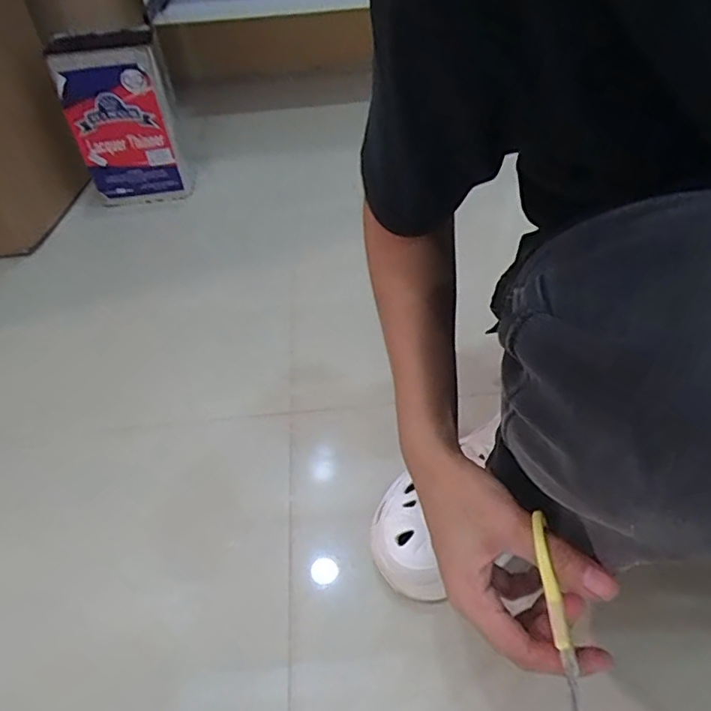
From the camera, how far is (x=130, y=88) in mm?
818

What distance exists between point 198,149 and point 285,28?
0.486 metres

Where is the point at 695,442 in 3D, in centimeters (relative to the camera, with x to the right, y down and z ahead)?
(8.6, 2.2, 14.2)

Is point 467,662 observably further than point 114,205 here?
No

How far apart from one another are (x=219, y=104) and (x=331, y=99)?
0.336m

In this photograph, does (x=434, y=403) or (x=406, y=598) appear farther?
(x=406, y=598)

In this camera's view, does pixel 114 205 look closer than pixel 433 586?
No

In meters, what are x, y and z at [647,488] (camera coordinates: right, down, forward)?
(0.082, 0.037, 0.158)

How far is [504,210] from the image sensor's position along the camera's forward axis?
1.446ft

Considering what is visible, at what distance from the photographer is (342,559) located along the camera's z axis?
0.508 meters

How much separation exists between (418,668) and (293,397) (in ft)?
1.013

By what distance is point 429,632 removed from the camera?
0.464 meters

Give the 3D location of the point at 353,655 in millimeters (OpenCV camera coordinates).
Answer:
(-2, 244, 457)

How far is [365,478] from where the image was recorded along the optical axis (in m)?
0.568

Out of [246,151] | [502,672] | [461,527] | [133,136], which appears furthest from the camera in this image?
[246,151]

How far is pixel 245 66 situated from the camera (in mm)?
1255

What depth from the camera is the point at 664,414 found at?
0.146m

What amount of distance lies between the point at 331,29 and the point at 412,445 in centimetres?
137.0

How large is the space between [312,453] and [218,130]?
32.52 inches

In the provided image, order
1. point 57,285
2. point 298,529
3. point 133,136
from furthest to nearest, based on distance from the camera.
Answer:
point 57,285
point 133,136
point 298,529

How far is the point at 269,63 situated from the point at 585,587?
133.5 centimetres

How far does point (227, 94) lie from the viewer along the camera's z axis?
120.3 centimetres

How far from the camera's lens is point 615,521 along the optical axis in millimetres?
178
